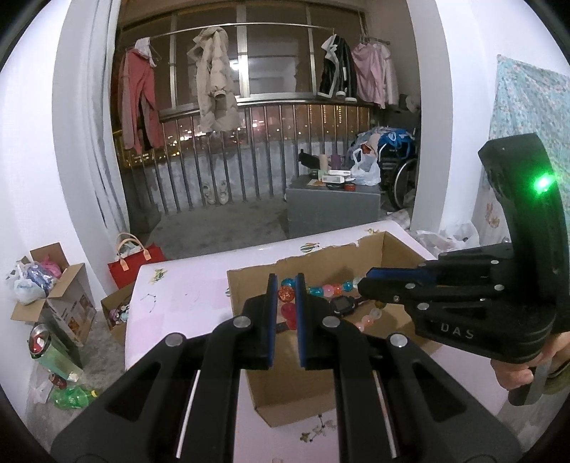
[request] What's the z-distance of point (175, 269) from the camera?
Options: 0.118 m | 1.023 m | 0.243 m | 0.498 m
[reply] 0.498 m
[request] distance point (156, 175) and point (250, 177)
Options: 0.992 m | 4.387 m | 2.086 m
[reply] 0.992 m
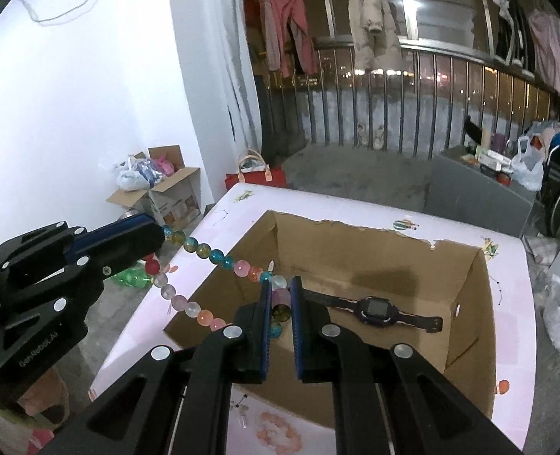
[request] What's the z-distance of point (120, 129) from the camera?
Options: 1.123 m | 2.159 m
[reply] 1.123 m
[request] distance point (323, 242) and point (403, 296)
Options: 0.306 m | 0.144 m
[reply] 0.144 m
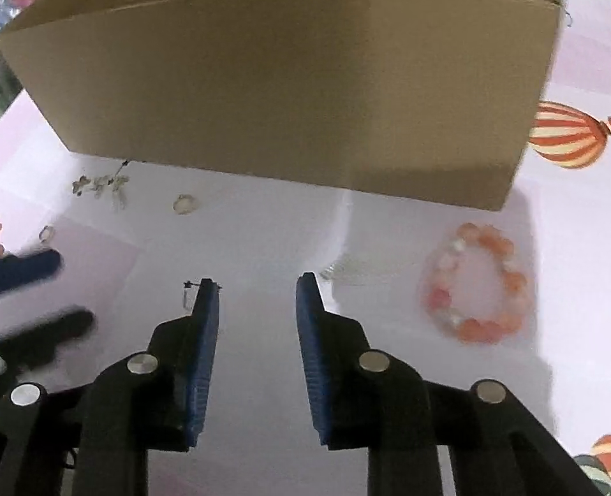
[request] What's the z-distance of point (74, 260) from the camera?
Options: 0.196 m | 0.406 m
[reply] 0.196 m
[request] distance point (430, 116) and point (493, 67)
Options: 0.067 m | 0.034 m
[reply] 0.034 m
